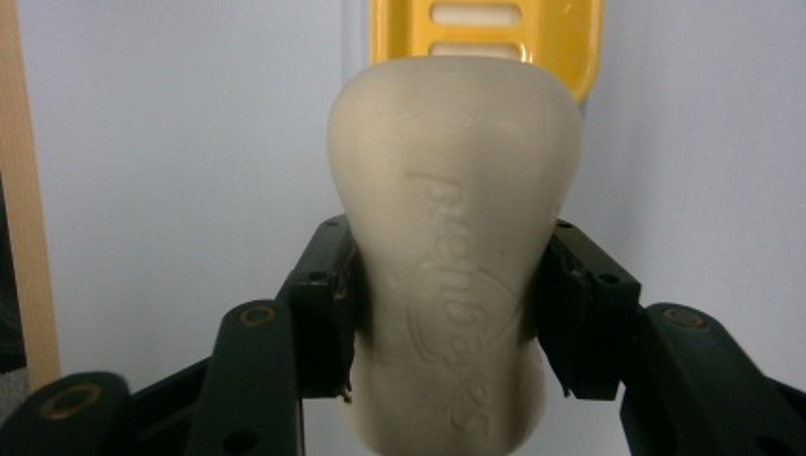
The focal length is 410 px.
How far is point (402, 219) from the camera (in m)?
0.068
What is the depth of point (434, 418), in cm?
7.8
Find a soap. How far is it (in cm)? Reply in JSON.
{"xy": [453, 249], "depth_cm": 6.8}
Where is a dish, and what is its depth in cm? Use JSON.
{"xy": [489, 38], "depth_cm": 18.8}
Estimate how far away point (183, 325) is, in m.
0.213
